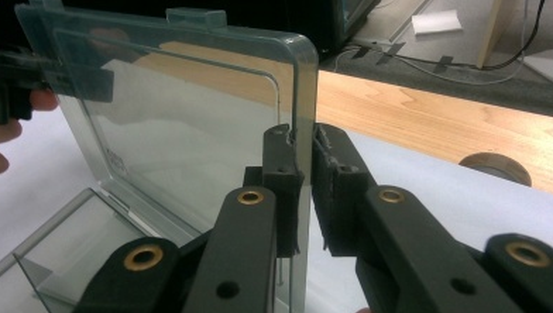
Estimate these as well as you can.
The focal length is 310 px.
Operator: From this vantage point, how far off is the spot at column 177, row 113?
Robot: 17.6 centimetres.
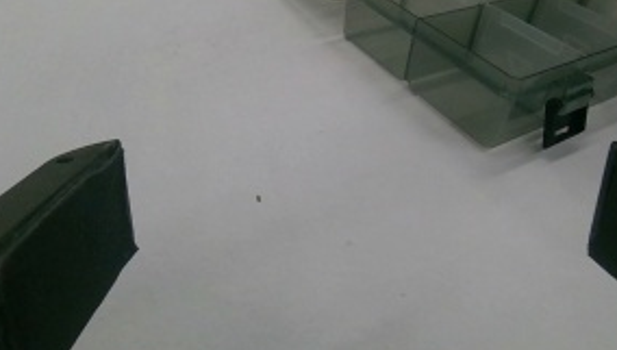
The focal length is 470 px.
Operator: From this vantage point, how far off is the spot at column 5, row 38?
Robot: 27.3 centimetres.
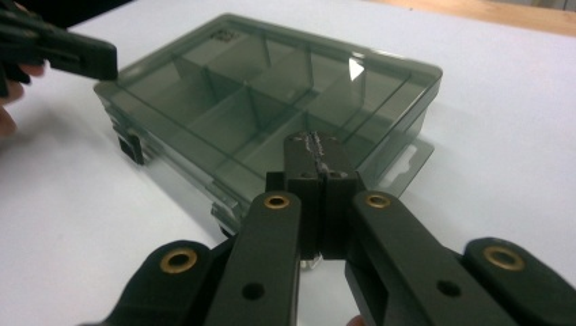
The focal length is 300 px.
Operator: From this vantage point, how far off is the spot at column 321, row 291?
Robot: 14.2 centimetres.
